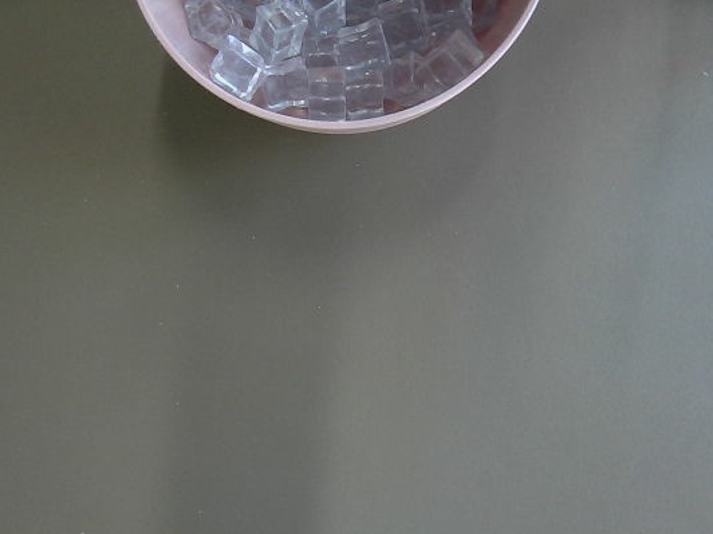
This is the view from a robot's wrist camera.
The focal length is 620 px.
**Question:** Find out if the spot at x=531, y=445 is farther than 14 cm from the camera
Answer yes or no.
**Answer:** Yes.

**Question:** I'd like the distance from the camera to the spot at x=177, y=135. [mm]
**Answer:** 371 mm.

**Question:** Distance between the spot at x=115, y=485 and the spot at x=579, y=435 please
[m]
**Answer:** 0.270 m.

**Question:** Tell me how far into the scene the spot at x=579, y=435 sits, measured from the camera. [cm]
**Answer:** 35.5 cm.

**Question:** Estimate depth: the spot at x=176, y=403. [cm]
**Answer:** 36.3 cm.

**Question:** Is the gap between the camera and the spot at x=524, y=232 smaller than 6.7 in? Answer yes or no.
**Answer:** No.

